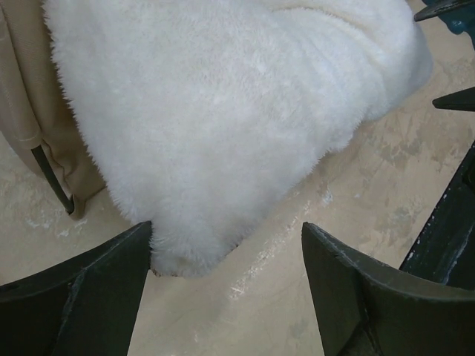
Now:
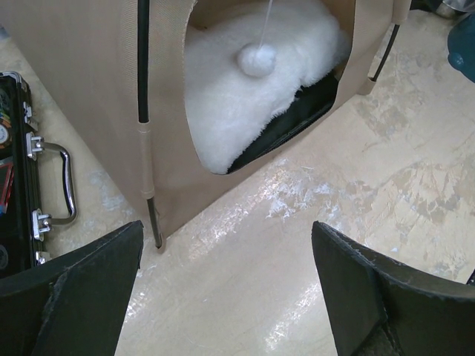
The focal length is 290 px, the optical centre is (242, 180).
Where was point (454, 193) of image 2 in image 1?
[417, 137]
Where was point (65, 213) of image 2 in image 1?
out of view
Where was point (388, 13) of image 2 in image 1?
out of view
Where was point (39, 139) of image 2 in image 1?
out of view
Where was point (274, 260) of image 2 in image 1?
hidden
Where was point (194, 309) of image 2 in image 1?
hidden
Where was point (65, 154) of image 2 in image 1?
out of view
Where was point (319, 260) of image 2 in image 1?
on the gripper
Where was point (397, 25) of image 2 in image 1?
out of view
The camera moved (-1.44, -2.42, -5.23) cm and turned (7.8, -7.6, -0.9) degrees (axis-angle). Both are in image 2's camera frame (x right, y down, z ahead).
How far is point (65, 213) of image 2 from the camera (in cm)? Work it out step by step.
In image 1: out of view, so can't triangulate
Depth by eye ≈ 34.6 cm
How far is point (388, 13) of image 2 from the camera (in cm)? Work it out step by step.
In image 1: out of view, so can't triangulate
Depth by eye ≈ 33.2 cm
